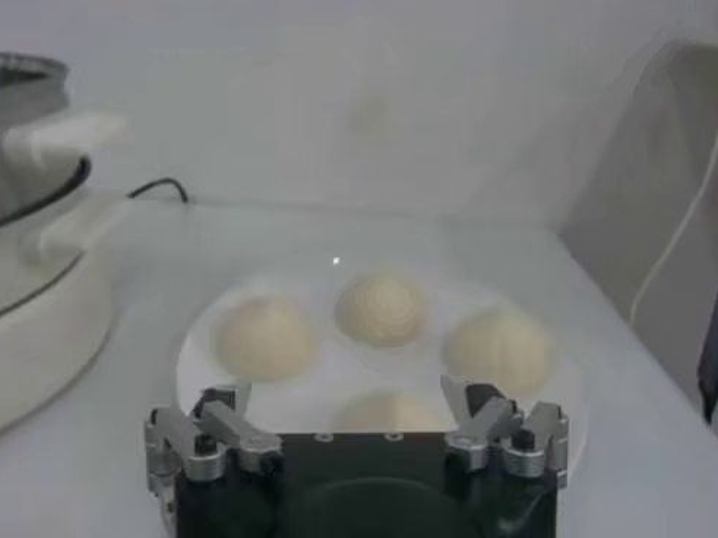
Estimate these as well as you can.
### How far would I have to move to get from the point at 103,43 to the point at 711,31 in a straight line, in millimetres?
about 717 mm

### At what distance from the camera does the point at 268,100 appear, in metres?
about 0.603 m

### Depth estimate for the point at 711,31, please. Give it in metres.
about 0.564 m

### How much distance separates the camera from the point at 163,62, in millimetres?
about 590 mm

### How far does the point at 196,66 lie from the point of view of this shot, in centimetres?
about 58.7 cm

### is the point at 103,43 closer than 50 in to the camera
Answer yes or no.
yes

